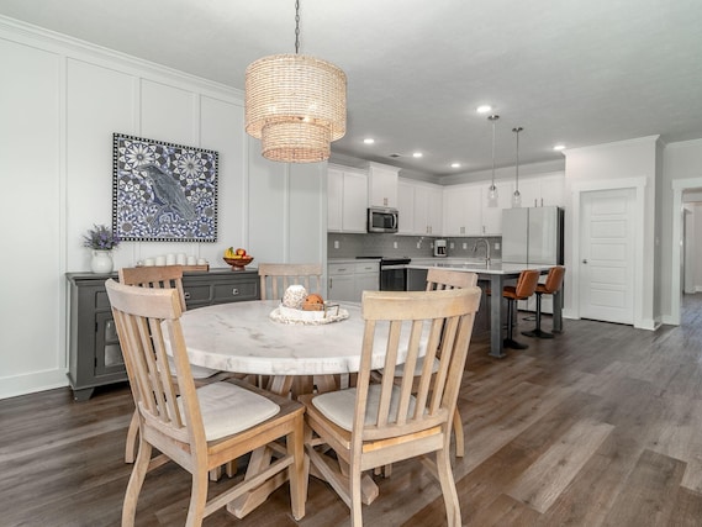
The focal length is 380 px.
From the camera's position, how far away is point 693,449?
2151 mm

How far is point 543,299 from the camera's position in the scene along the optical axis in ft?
20.5

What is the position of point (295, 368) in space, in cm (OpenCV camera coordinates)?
(-18, 34, 120)

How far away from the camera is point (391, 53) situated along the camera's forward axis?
296cm

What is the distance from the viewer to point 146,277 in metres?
2.12

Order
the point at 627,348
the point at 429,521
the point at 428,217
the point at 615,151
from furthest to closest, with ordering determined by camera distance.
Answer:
the point at 428,217 > the point at 615,151 > the point at 627,348 > the point at 429,521

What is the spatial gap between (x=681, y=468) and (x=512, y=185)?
5.58 metres

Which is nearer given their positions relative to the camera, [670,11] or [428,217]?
[670,11]

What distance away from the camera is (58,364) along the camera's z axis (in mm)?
2755

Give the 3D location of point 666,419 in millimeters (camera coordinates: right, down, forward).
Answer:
(2037, 1006, 2534)

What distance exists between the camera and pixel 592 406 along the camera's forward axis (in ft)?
8.91

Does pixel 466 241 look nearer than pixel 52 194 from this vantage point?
No

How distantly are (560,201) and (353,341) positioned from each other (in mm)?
6079

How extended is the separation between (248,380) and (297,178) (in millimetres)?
2605

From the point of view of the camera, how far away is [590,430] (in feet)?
7.74

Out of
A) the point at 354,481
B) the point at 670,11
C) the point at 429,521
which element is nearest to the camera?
the point at 354,481

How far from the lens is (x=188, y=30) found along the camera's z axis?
2600mm

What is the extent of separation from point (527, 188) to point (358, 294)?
3.53 metres

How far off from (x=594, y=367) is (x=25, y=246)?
482 centimetres

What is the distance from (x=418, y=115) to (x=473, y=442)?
349 cm

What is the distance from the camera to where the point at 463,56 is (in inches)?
118

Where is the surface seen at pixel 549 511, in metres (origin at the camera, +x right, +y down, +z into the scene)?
(0.83, 1.04, 1.61)

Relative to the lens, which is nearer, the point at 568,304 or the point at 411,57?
the point at 411,57
